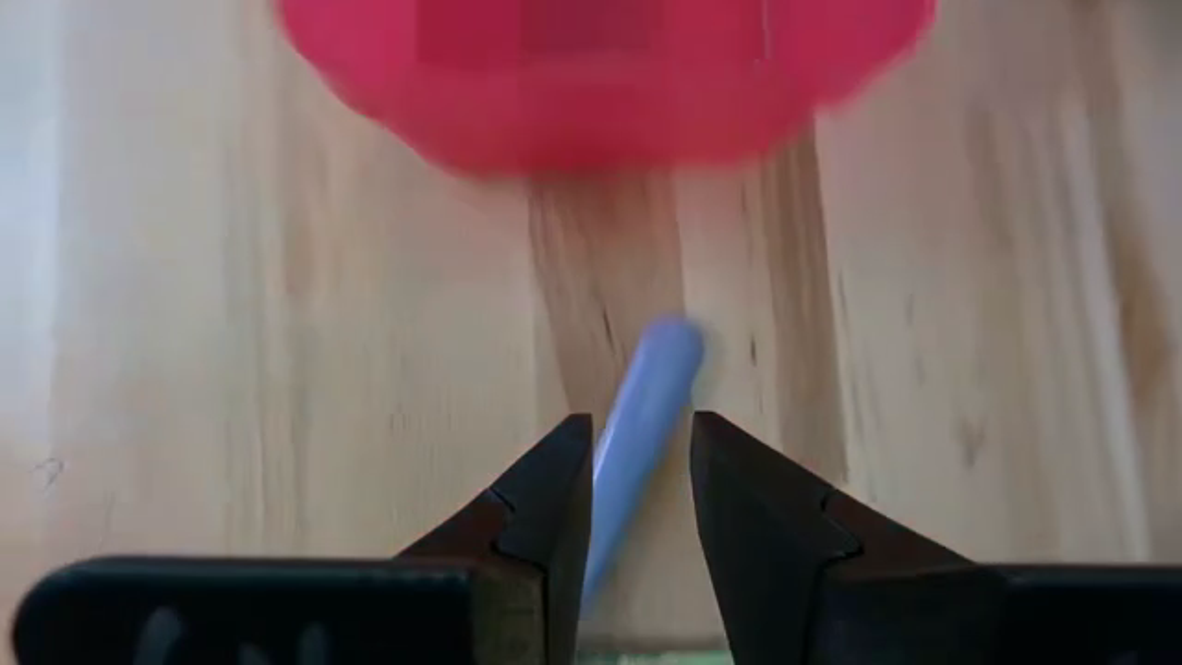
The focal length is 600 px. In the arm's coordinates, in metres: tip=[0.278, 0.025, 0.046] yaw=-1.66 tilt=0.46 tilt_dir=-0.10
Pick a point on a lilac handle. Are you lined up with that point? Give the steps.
Lilac handle: at (619, 464)
Where the gripper would land: (631, 430)
Offset right in the picture ≈ -0.003 m
Offset up in the picture ≈ -0.009 m
Picture right, in the arm's axes = (cos(yaw), sin(yaw)) = (cos(-1.66), sin(-1.66)) = (-0.089, -0.996)
Picture up, in the arm's axes = (-sin(yaw), cos(yaw)) = (0.996, -0.089)
Move = offset right × picture right + offset up × picture up = -0.003 × (-0.089, -0.996) + (-0.009) × (0.996, -0.089) = (-0.009, 0.004) m
Goal = tip + move = (0.278, 0.025) + (-0.009, 0.004) = (0.269, 0.029) m
Length of the move = √((-0.009)² + 0.004²) = 0.010 m
Lined up (within 0.02 m)? 0.010 < 0.02, so yes
